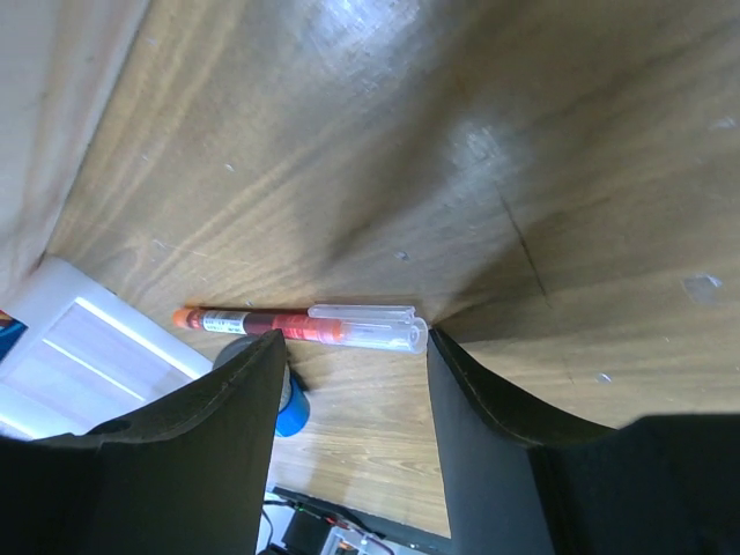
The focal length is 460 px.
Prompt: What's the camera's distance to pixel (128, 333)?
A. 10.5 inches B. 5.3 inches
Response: A.

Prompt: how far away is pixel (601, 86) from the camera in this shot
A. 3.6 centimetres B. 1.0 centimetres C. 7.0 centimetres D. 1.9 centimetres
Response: C.

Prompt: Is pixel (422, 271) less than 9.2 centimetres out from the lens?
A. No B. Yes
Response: A.

